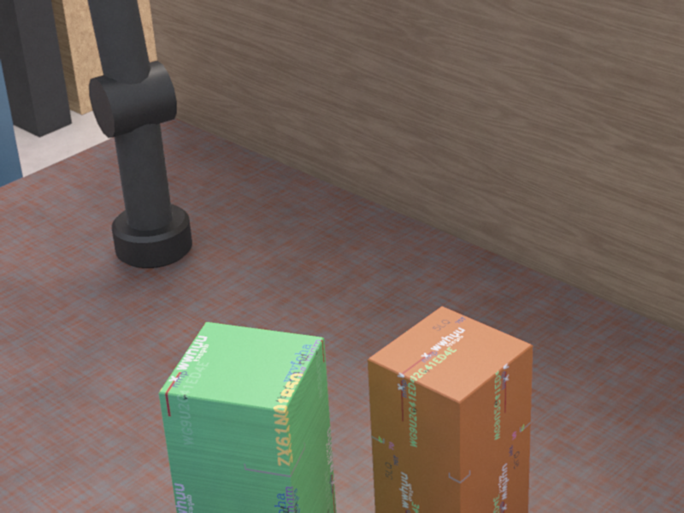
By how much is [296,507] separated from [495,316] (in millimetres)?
445

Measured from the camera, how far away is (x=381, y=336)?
1.184 meters

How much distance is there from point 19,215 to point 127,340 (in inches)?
10.75

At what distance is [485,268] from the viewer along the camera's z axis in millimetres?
1269

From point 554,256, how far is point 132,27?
431 mm

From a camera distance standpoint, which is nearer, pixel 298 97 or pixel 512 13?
pixel 512 13

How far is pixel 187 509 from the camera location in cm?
81.9

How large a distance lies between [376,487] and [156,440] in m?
0.270

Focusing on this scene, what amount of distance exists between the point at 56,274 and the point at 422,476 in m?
0.580

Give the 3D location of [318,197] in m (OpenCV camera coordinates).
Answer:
(-0.024, -0.060, 1.401)

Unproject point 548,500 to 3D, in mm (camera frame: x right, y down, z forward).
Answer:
(151, 178, 996)

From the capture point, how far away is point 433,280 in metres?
1.256

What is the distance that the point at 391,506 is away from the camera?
0.866 meters

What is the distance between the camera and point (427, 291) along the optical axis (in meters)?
1.242

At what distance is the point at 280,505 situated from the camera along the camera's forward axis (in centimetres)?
79.4

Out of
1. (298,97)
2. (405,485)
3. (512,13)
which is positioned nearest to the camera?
(405,485)

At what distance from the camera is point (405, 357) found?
0.815 m

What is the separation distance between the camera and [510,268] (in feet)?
4.160

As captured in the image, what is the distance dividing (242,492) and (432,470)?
0.115 m

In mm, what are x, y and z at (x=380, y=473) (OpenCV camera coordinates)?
(24, 136, 858)

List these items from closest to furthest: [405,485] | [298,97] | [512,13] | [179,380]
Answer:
[179,380]
[405,485]
[512,13]
[298,97]

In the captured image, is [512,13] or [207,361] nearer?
[207,361]
